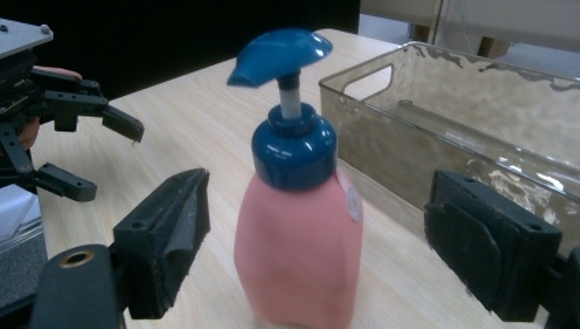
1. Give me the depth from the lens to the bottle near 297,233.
About 0.133 meters from the camera.
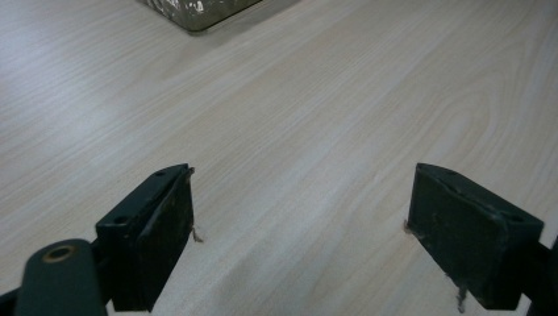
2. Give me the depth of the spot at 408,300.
About 0.119 meters from the camera.
